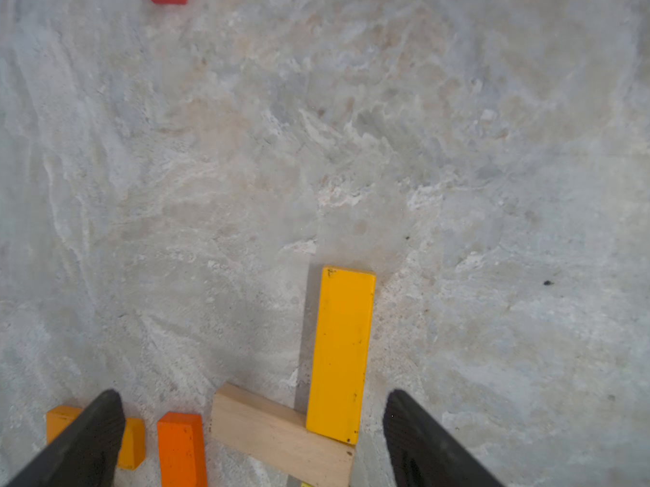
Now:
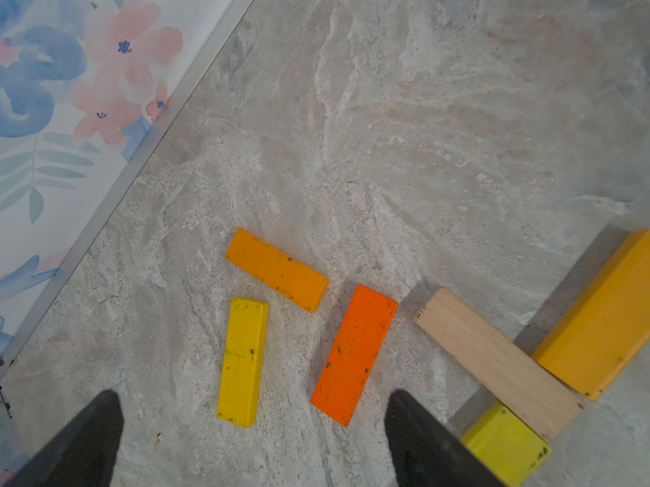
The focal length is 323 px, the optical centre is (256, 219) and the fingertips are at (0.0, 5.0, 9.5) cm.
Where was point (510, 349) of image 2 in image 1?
[283, 426]
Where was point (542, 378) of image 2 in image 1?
[315, 442]
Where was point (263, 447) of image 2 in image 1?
out of view
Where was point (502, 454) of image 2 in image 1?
out of view
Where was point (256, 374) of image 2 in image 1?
out of view
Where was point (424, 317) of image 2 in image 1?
[214, 429]
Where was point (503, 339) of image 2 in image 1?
[276, 418]
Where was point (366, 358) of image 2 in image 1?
out of view
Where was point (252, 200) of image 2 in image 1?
[55, 371]
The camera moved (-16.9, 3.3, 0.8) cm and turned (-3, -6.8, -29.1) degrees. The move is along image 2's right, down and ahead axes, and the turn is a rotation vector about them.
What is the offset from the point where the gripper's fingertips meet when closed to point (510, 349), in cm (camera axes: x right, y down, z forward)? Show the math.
Same point in image 1: (283, 426)
Lens distortion: small
Without the rotation = (283, 426) rotated by (3, 6.8, 29.1) degrees = (222, 400)
Parallax in x = 222 - 510 = -288 px
Pixels from centre = 222 - 256 = -34 px
Depth = (focal length * move right - pixels from centre * move ahead) / parallax = (323 * (-16.9) - (-34) * 0.8) / (-288) = (-5458.7 - (-27.2)) / (-288) = -5431.5 / (-288) = 18.9 cm
Right of the camera: about 14.9 cm
Down from the camera: about 7.1 cm
Offset = (right, down, depth) - fingertips = (14.9, 7.1, 18.9) - (0.0, 5.0, 9.5) = (14.9, 2.1, 9.4) cm
Is that point where the fingertips would close? no
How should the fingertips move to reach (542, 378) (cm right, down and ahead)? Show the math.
Same point in image 1: (315, 442)
Lens distortion: small
Without the rotation = (315, 442) rotated by (3, 6.8, 29.1) degrees = (241, 430)
Parallax in x = 241 - 542 = -301 px
Pixels from centre = 241 - 256 = -15 px
Depth = (focal length * move right - pixels from centre * move ahead) / parallax = (323 * (-16.9) - (-15) * 0.8) / (-301) = (-5458.7 - (-12)) / (-301) = -5446.7 / (-301) = 18.1 cm
Right of the camera: about 16.1 cm
Down from the camera: about 8.4 cm
Offset = (right, down, depth) - fingertips = (16.1, 8.4, 18.1) - (0.0, 5.0, 9.5) = (16.1, 3.4, 8.6) cm
Is that point where the fingertips would close? no
